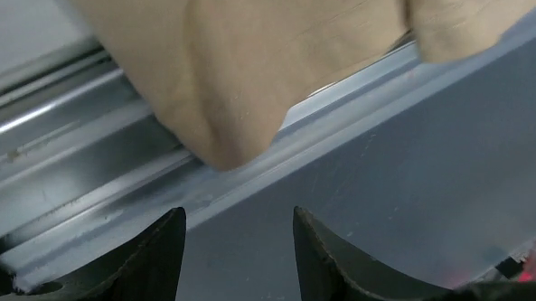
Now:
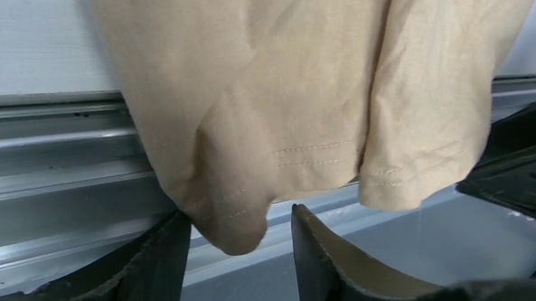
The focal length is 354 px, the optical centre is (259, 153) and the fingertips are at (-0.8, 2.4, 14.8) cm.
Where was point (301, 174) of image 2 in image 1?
[334, 50]
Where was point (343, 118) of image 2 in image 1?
out of view
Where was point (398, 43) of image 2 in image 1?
out of view
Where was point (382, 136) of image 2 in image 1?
out of view
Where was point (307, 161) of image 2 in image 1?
[337, 34]
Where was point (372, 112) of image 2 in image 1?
out of view
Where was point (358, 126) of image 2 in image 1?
out of view
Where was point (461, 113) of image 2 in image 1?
out of view
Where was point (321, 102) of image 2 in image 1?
out of view
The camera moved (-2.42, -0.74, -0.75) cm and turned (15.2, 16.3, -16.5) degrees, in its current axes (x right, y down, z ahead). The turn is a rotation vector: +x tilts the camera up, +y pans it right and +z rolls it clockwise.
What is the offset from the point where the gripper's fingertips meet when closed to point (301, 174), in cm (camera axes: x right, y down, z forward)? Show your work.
Match in image 1: (334, 50)
Lens distortion: small
Without the rotation = (334, 50) rotated by (-15.2, -16.3, 16.5) degrees = (244, 157)
Parallax in x = 244 - 301 = -57 px
Pixels from centre = 244 - 259 = -15 px
Depth = (focal length * move right - pixels from centre * move ahead) / parallax = (354 * (-2.42) - (-15) * (-0.75)) / (-57) = (-856.68 - 11.25) / (-57) = -867.93 / (-57) = 15.2 cm
Right of the camera = (x - centre x) * depth / focal length = (301 - 259) * 15.2 / 354 = 1.8 cm
Down from the camera = (y - centre y) * depth / focal length = (174 - 153) * 15.2 / 354 = 0.9 cm
Offset = (right, down, depth) - fingertips = (1.8, 0.9, 15.2) - (-0.8, 2.4, 14.8) = (2.6, -1.5, 0.4) cm
Would closing now pinch that exact spot? maybe
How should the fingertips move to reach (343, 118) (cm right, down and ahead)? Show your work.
Match in image 1: out of view, so can't triangulate
Depth ~ 15.5 cm
Right of the camera = (x - centre x) * depth / focal length = (343 - 259) * 15.5 / 354 = 3.7 cm
Down from the camera = (y - centre y) * depth / focal length = (118 - 153) * 15.5 / 354 = -1.5 cm
Offset = (right, down, depth) - fingertips = (3.7, -1.5, 15.5) - (-0.8, 2.4, 14.8) = (4.5, -3.9, 0.7) cm
Would closing now pinch that exact spot? no
